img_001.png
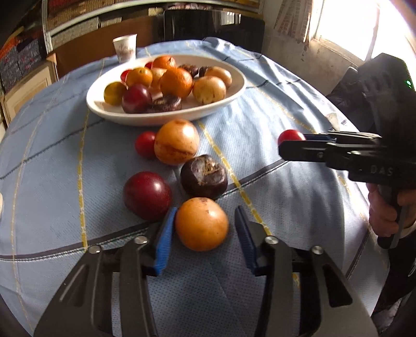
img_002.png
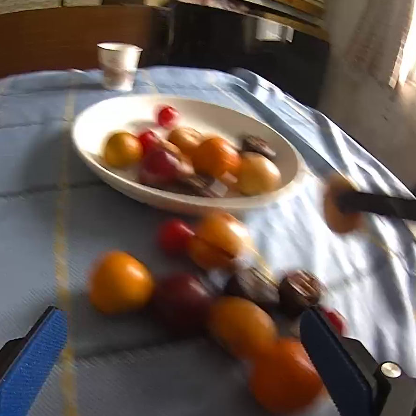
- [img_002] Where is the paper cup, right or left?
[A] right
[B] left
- [B] left
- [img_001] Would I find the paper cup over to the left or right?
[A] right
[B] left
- [B] left
